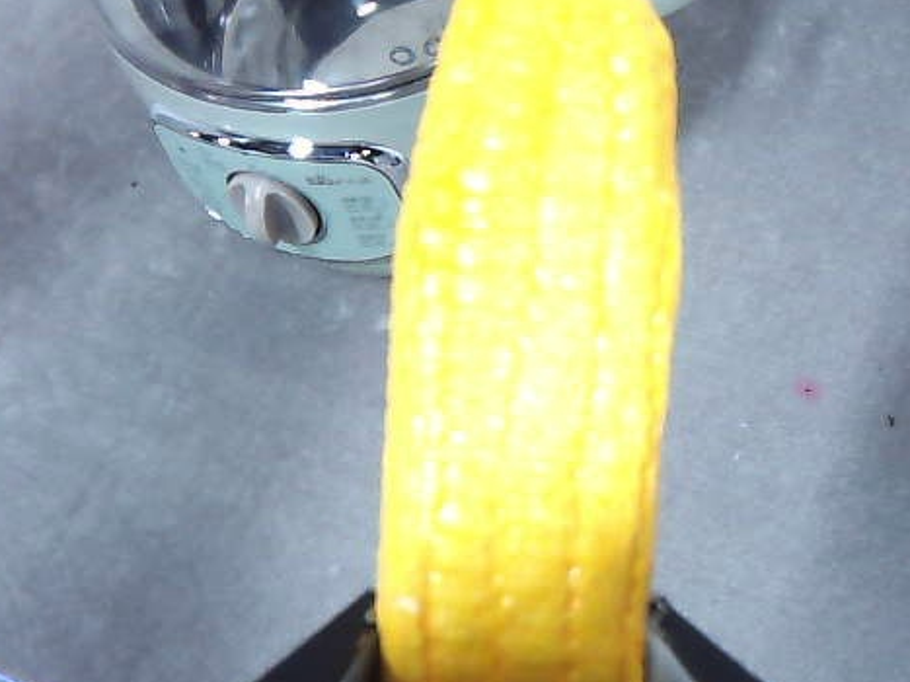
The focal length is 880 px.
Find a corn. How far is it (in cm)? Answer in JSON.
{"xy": [536, 279], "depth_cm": 10.6}
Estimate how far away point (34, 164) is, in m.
0.50
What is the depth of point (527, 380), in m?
0.11
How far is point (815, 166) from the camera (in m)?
0.43
